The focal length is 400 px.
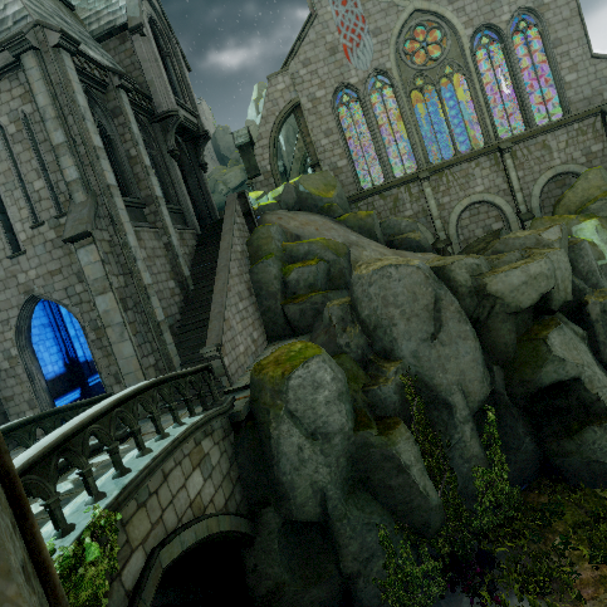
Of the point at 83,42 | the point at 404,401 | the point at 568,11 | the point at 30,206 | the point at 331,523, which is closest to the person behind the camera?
the point at 331,523

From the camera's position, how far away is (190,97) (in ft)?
72.1

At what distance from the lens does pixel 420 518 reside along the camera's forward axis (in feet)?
34.8

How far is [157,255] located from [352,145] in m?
45.5

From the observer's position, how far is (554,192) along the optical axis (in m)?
24.9

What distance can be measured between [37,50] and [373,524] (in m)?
16.8

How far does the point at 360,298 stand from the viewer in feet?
41.8

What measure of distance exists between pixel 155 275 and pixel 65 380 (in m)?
7.44

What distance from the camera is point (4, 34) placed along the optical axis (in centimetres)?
1230

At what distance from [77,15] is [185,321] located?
55.4ft

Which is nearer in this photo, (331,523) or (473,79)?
(331,523)

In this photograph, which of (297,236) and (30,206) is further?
(297,236)

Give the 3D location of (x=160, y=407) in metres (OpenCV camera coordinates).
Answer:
(-4.50, 3.25, 12.56)

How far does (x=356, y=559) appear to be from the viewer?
10118 mm

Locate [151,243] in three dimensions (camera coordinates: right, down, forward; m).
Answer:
(-5.81, -2.31, 15.07)

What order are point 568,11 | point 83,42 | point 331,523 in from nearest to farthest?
point 331,523 < point 83,42 < point 568,11

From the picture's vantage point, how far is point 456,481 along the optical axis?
38.1 feet

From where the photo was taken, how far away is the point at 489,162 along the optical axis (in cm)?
2494

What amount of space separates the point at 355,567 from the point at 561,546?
5459 mm

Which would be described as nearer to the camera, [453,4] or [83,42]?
[83,42]

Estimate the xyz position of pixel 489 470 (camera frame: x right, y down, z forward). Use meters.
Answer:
(5.36, 4.82, 12.00)

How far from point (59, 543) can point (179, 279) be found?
11.9m

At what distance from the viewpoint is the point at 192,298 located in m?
16.1
